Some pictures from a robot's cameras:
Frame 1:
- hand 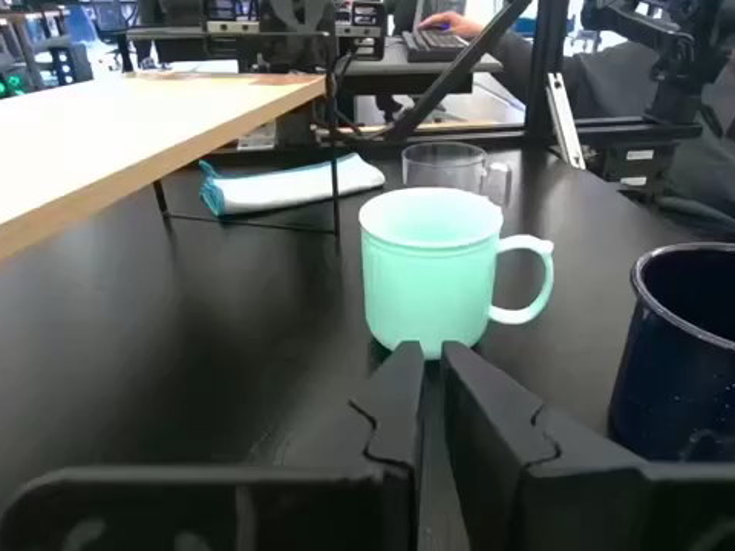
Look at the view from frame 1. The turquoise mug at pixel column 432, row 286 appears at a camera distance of eleven inches.
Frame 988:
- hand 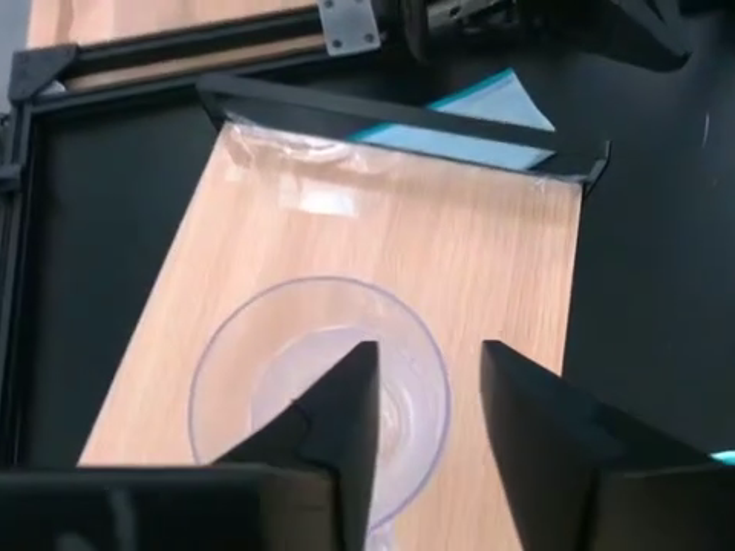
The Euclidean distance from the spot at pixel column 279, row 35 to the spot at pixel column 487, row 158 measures thirteen inches.
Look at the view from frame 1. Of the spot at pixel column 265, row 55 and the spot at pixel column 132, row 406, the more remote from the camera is the spot at pixel column 265, row 55.
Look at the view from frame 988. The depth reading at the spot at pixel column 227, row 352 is nine inches.
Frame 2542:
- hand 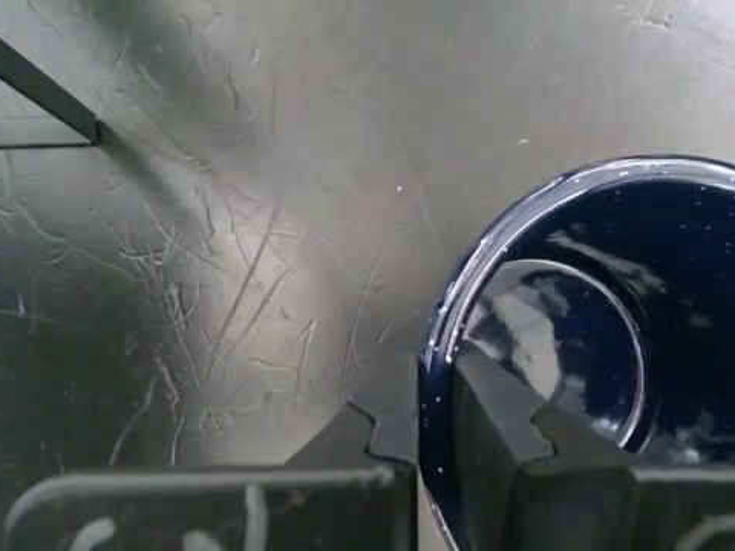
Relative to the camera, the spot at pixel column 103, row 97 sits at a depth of seven inches.
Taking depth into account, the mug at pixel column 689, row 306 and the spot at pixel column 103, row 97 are eight inches apart.
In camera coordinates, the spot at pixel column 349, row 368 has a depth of seven inches.
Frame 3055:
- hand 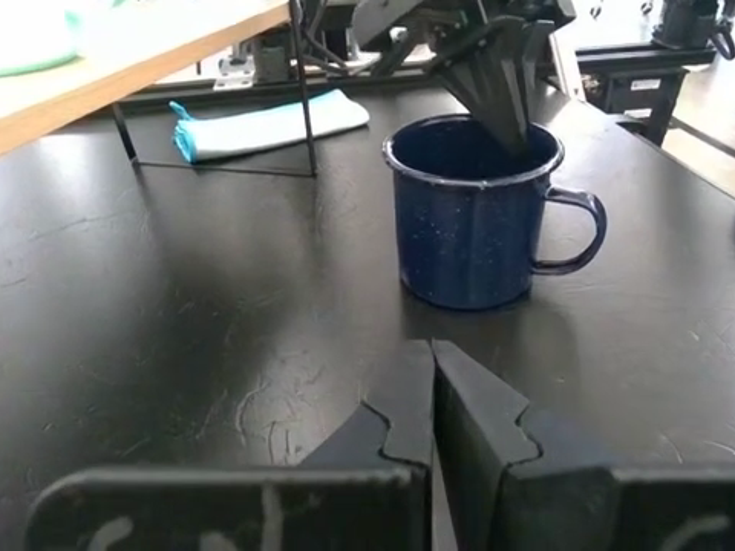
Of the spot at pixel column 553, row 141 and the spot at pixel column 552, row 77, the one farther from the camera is the spot at pixel column 552, row 77.
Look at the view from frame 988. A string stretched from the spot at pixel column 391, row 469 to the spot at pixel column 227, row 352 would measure four inches.
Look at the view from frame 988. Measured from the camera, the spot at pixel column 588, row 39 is ten inches away.
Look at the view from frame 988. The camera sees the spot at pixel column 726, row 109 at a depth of seventeen inches.
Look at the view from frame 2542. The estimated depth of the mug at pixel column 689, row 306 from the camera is five inches.
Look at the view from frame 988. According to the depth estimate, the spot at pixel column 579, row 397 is three inches from the camera.
